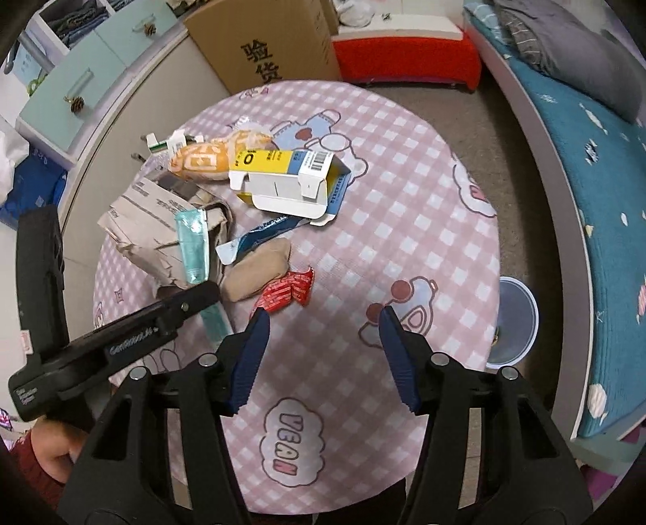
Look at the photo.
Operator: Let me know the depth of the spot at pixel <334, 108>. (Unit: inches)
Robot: About 10.4 in from the camera.
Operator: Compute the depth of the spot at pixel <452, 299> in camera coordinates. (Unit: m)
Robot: The depth is 0.170 m.
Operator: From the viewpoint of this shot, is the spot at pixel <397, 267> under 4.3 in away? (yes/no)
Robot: no
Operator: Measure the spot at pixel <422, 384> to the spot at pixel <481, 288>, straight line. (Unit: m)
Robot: Just about 0.135 m.
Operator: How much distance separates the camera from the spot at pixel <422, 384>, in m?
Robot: I'd say 0.067 m.
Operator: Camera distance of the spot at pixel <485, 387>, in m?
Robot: Close to 0.060 m.
